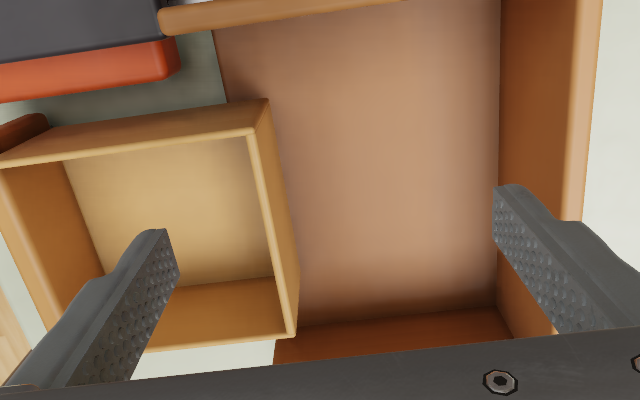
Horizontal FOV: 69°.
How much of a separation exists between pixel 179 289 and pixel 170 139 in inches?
5.31

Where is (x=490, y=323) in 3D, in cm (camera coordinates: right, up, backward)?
(11.2, -8.1, -31.0)

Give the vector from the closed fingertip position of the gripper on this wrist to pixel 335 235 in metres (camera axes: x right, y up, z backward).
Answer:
(0.007, -0.012, -0.140)

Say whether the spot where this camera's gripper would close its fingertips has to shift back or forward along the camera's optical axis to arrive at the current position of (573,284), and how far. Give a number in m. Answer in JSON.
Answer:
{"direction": "back", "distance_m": 0.057}

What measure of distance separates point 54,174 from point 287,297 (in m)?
0.15

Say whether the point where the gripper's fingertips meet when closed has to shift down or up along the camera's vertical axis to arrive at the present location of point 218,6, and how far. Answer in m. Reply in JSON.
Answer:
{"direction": "up", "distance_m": 0.082}

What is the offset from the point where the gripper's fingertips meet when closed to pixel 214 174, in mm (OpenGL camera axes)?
(-67, 27, -119)

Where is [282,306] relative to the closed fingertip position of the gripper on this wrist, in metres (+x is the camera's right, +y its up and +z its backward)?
(-0.023, -0.045, -0.086)

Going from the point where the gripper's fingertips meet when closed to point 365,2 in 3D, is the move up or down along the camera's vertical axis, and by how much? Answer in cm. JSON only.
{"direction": "up", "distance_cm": 8.4}

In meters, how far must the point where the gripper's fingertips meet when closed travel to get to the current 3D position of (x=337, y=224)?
0.14

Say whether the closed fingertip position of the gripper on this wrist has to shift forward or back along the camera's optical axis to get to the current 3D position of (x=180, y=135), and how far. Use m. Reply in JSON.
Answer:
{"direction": "forward", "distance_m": 0.050}

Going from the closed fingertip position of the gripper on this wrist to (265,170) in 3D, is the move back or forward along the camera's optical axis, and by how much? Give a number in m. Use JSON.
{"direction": "forward", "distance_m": 0.062}

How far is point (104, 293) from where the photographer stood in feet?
0.41

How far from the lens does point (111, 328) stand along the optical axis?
11.8cm

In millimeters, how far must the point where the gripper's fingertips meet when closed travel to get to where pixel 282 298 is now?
96

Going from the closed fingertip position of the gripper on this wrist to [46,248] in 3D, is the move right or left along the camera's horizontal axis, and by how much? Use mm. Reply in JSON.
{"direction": "left", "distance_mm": 153}

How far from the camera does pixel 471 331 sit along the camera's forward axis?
305 mm

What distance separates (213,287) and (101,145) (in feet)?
0.42

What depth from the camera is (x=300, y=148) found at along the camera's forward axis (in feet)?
0.92

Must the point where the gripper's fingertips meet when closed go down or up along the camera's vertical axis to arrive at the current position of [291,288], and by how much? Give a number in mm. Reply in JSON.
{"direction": "down", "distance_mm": 38}
